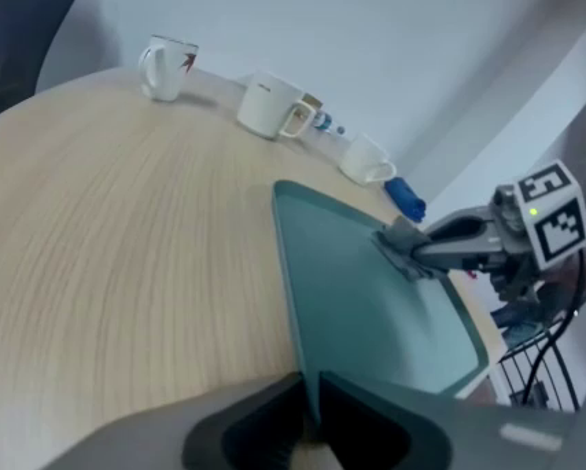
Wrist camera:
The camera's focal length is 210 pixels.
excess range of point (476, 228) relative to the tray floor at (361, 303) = 0.04 meters.
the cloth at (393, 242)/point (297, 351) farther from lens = The cloth at (393, 242).
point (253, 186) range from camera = 0.22 meters.
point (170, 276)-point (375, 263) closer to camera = Point (170, 276).
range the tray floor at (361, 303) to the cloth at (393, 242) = 0.11 meters.
